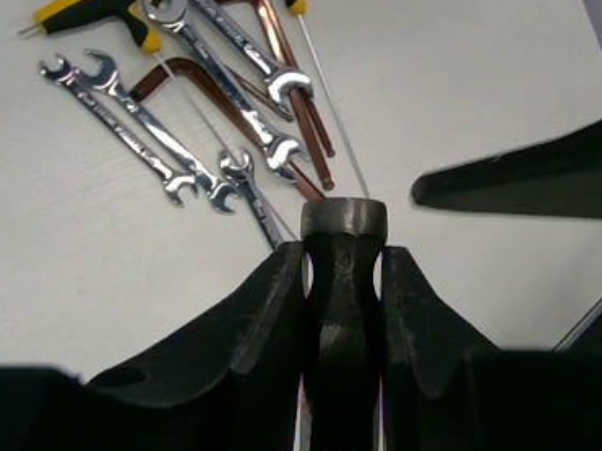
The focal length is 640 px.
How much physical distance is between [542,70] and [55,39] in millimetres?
451

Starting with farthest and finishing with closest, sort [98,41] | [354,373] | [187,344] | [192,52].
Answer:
[192,52]
[98,41]
[354,373]
[187,344]

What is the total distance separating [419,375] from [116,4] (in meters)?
0.378

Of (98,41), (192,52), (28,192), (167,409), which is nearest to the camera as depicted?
(167,409)

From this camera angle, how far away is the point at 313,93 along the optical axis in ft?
1.522

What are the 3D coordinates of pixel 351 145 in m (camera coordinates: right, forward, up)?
(0.040, 0.488, 0.062)

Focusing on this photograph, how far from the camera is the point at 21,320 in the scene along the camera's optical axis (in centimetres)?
36.9

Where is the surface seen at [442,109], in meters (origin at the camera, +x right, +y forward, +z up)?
(0.123, 0.538, 0.101)

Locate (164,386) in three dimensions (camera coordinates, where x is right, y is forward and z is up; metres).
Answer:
(-0.014, 0.071, -0.017)

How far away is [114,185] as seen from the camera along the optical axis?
1.308 feet

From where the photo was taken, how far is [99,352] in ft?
1.274

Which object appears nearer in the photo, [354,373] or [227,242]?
[354,373]

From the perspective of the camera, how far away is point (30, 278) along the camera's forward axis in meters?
0.373

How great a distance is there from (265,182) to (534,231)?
0.281 m

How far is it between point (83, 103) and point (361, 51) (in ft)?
0.717

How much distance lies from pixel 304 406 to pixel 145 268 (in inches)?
11.69

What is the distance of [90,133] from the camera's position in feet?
1.292

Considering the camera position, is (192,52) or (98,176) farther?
(192,52)

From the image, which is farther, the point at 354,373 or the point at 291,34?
the point at 291,34

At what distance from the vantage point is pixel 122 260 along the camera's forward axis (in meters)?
0.398

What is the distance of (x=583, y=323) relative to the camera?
60.3cm

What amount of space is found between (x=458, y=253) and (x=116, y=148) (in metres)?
0.290

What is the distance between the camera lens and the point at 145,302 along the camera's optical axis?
0.403 meters
